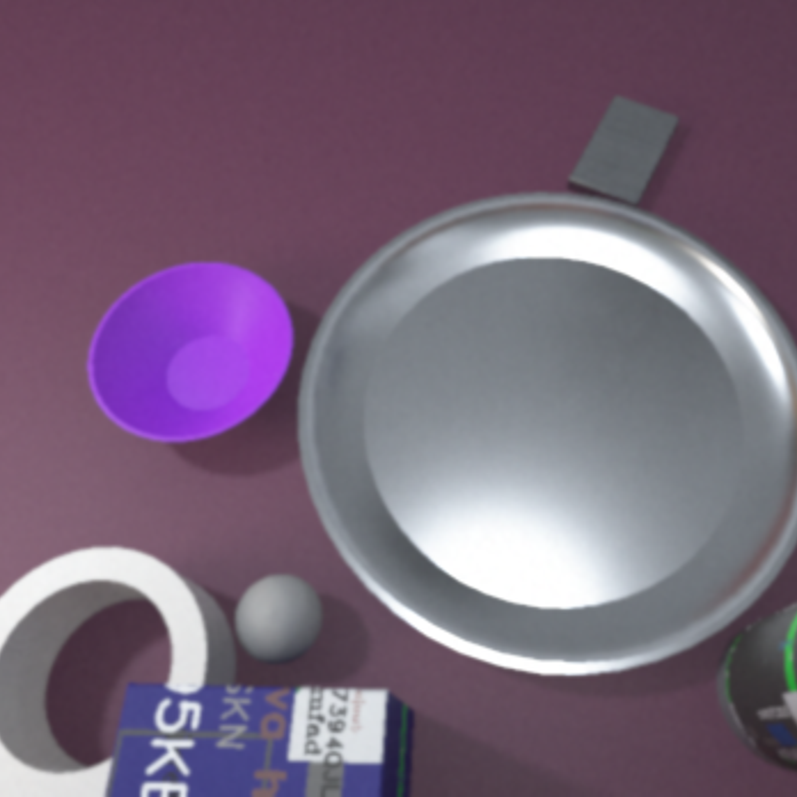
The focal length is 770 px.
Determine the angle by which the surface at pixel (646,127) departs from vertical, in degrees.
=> 90
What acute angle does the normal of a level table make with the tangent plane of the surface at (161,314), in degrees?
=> 43
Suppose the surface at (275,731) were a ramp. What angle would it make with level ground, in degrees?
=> 0
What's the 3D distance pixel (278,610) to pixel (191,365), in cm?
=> 16.2
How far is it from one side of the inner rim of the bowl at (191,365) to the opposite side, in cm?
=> 10.4
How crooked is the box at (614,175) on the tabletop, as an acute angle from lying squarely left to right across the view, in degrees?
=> 61
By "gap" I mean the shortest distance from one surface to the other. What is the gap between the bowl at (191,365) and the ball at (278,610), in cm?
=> 7.6
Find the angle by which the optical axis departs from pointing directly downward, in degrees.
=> 25
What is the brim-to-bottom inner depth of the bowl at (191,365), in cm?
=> 3.1
